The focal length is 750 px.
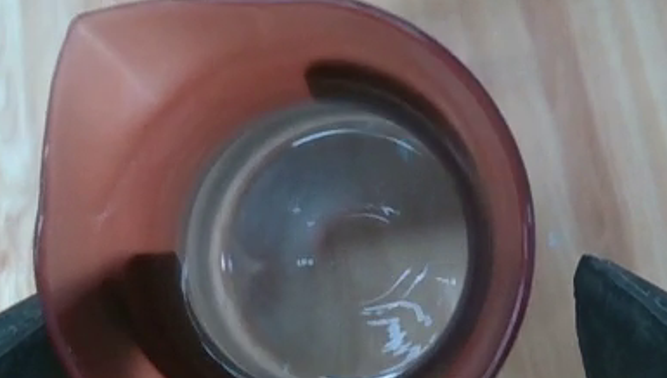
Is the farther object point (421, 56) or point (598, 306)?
point (598, 306)

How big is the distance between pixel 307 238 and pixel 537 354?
0.112m

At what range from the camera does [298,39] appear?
118 mm

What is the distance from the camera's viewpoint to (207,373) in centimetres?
13.0

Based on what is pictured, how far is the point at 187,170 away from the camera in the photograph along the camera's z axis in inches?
5.37

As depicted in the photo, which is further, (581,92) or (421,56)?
(581,92)

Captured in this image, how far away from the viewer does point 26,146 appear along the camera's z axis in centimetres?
25.3

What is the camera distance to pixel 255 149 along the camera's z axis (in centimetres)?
14.2

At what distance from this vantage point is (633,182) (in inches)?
8.95

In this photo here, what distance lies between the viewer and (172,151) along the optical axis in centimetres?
13.2

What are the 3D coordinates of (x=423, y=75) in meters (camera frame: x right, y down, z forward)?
(0.014, -0.017, 0.113)

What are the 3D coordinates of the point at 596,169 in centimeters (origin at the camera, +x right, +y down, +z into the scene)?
(8.2, -0.6, 22.9)

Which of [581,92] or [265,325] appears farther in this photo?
[581,92]

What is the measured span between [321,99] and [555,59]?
127mm

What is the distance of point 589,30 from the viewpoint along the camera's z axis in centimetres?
23.4

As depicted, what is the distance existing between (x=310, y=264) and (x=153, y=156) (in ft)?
0.122

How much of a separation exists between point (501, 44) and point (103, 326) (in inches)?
6.49

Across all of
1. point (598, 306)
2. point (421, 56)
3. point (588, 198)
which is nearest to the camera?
point (421, 56)

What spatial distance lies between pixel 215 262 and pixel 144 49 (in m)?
0.045

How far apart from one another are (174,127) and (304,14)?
0.033 m

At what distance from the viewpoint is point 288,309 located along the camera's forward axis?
14.6 cm

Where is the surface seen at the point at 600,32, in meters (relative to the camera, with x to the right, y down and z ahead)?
(0.085, -0.050, 0.233)

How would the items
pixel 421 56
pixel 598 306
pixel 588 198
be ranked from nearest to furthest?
pixel 421 56 → pixel 598 306 → pixel 588 198
